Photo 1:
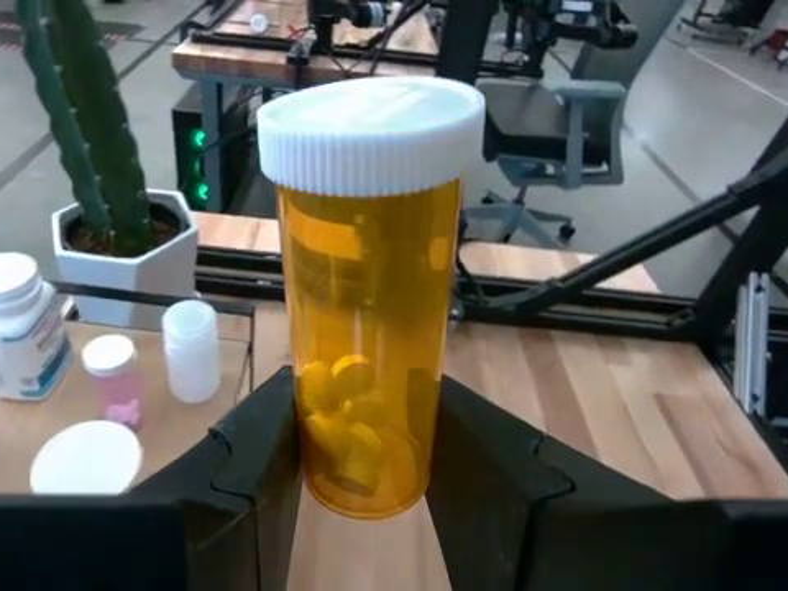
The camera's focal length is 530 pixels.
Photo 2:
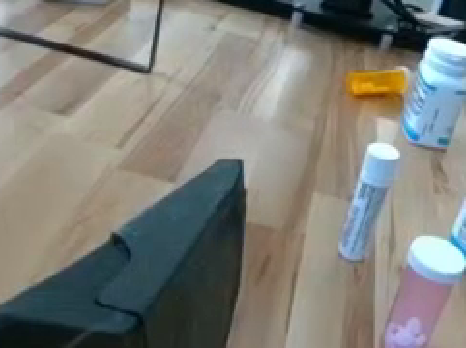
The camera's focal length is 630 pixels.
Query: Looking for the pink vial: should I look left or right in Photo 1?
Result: Left.
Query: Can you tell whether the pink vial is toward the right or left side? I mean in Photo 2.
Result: Right.
